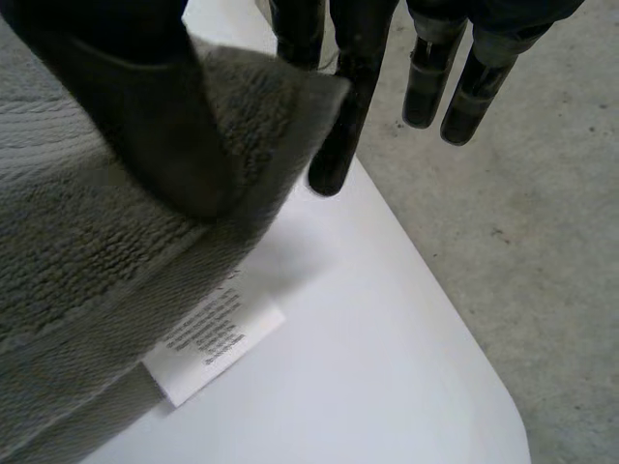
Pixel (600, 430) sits 50.1 centimeters from the camera.
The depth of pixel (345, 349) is 25.5 centimeters.
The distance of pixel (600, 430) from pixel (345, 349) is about 47.6 centimeters.
